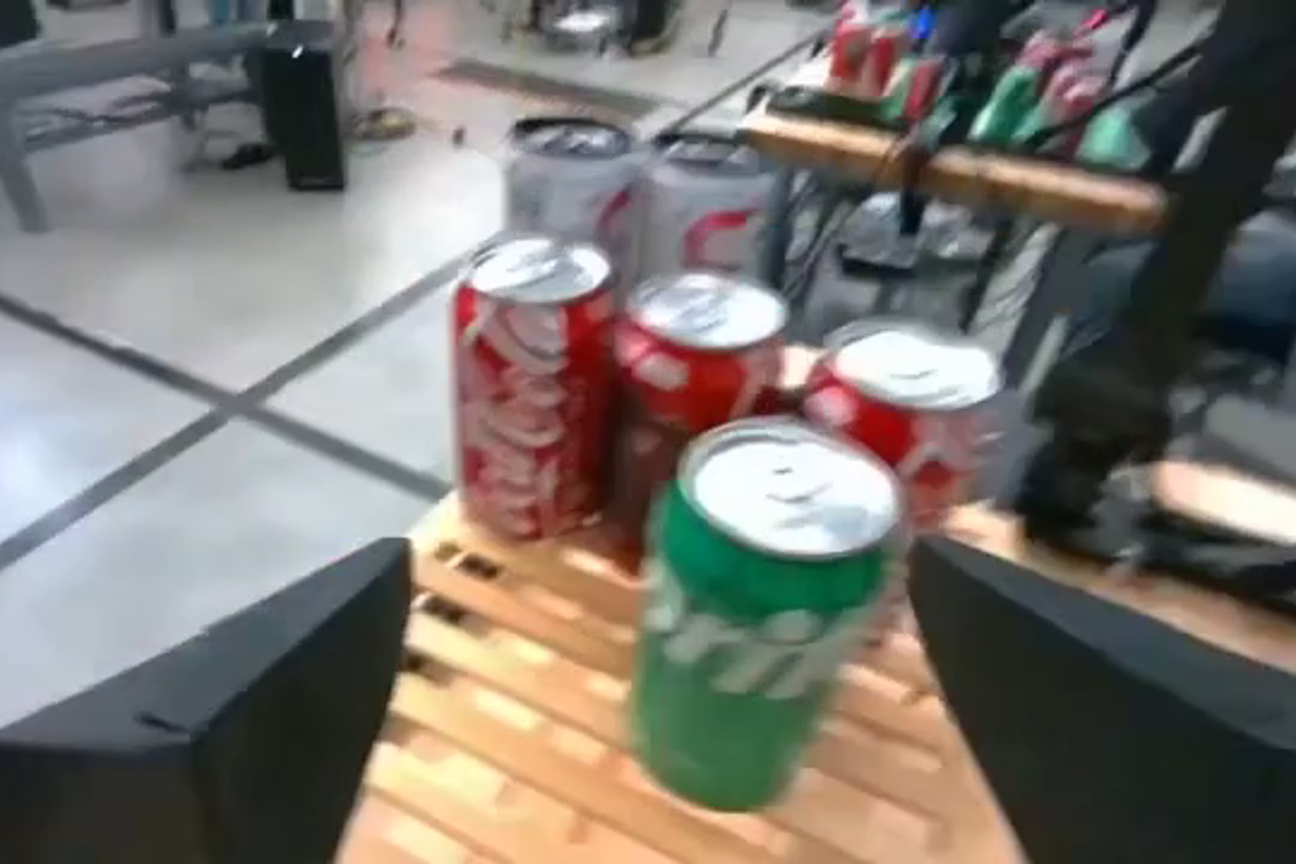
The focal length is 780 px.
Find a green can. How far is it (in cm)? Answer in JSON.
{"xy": [750, 613], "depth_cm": 19.2}
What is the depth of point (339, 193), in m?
3.26
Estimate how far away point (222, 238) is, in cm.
281.2
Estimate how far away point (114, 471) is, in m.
1.80
